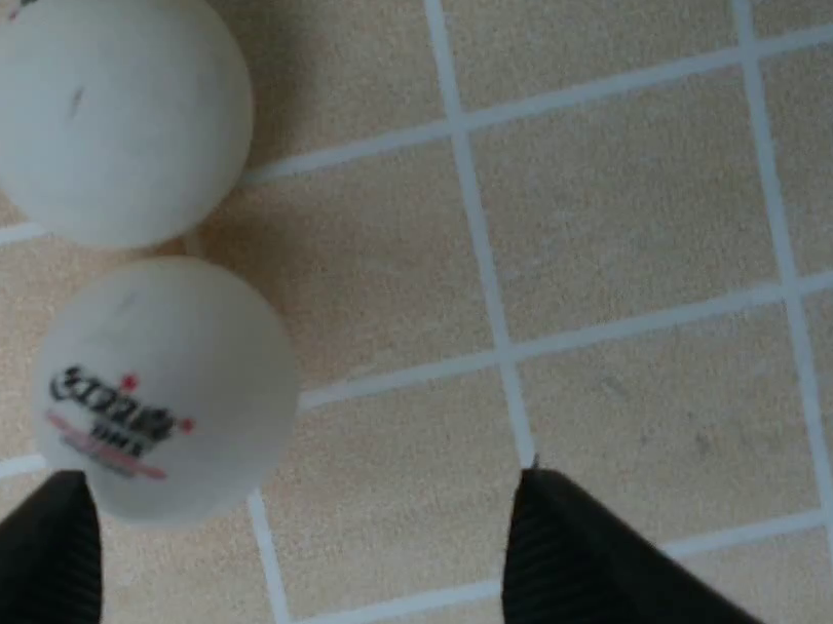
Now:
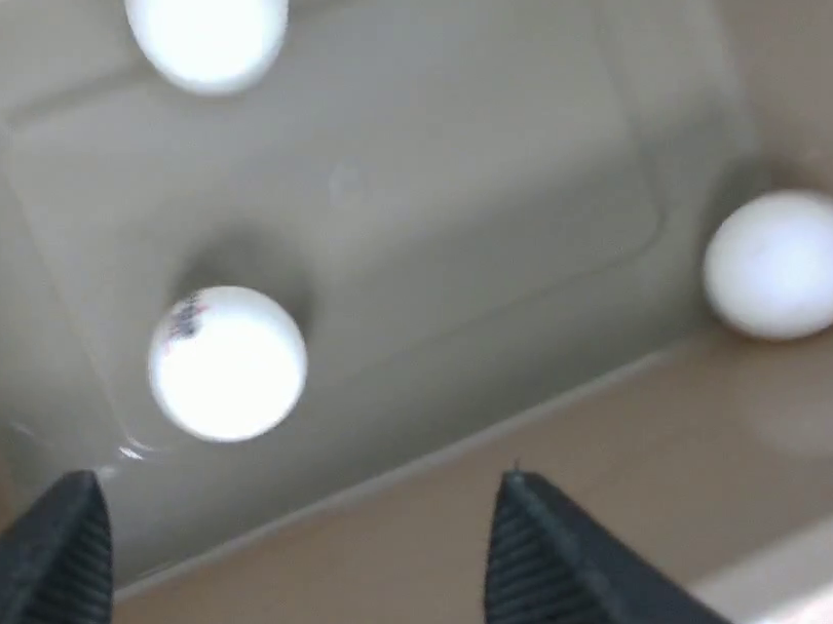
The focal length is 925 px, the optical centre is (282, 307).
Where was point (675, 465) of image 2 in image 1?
out of view
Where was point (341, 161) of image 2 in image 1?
out of view
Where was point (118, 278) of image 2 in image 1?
out of view
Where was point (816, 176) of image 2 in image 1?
out of view
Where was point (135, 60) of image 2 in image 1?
out of view
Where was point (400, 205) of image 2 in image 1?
out of view
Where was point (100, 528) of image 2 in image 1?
on the gripper
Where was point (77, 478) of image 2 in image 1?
on the gripper
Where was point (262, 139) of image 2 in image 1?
out of view
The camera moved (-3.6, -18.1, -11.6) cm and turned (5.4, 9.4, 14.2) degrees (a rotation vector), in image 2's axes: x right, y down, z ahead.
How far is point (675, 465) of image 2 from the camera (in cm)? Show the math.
Match in image 1: out of view, so can't triangulate
Estimated depth ≈ 23.7 cm
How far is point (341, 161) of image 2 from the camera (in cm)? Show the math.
Match in image 1: out of view, so can't triangulate
Estimated depth ≈ 27.0 cm
